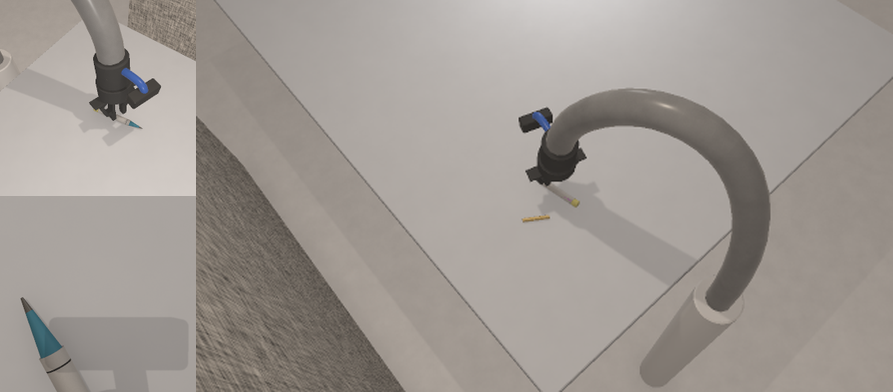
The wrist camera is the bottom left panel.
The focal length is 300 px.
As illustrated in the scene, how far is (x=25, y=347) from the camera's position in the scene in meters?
0.157

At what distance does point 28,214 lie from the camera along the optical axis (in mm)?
160

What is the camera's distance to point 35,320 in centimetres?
14.8

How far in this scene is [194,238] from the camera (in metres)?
0.170

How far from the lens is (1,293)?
15.6 centimetres

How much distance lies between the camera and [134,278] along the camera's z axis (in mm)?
165

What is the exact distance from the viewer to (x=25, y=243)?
6.25 inches

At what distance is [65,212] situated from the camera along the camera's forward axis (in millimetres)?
162
